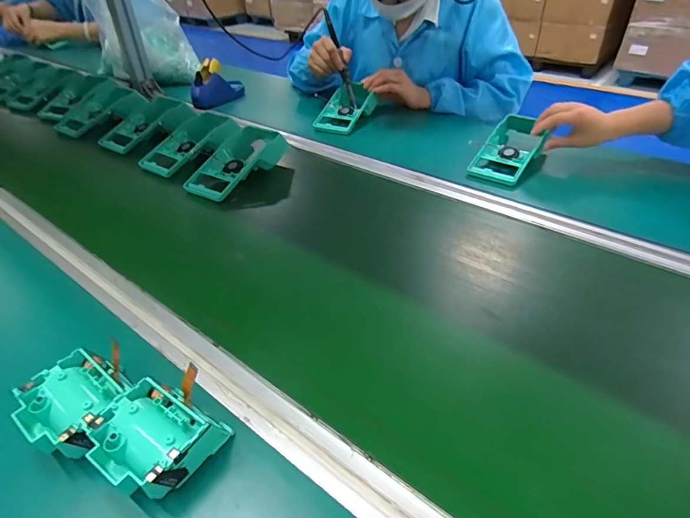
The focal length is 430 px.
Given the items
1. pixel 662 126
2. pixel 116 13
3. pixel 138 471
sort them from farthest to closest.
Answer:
pixel 116 13 > pixel 662 126 > pixel 138 471

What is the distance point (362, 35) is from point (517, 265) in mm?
646

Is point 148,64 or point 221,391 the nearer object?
point 221,391

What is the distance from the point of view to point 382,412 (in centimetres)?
80.3

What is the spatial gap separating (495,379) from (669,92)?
554mm

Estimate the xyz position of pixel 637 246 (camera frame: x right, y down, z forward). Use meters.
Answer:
(0.381, -0.016, 0.558)

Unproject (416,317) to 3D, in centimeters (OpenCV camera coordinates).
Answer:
(13.8, 11.3, 82.7)

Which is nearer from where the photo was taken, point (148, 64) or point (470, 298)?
point (470, 298)

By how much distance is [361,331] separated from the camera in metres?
0.819

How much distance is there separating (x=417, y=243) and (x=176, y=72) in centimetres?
77.1

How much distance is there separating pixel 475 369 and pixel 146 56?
1.029m

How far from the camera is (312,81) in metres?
1.016

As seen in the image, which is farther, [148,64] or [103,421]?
[148,64]

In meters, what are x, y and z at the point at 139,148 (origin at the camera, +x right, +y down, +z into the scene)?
(-0.385, -0.208, 0.801)

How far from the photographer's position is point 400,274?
2.687 feet

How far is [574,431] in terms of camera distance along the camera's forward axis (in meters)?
0.736

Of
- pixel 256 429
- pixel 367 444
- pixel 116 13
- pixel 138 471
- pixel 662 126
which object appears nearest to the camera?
pixel 138 471

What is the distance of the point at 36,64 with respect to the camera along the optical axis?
43.17 inches

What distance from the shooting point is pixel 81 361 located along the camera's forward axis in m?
0.370

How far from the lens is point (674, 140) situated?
68.0 centimetres

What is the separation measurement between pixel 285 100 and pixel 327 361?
32.03 inches

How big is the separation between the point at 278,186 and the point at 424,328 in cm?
38.7

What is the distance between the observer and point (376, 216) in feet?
2.600
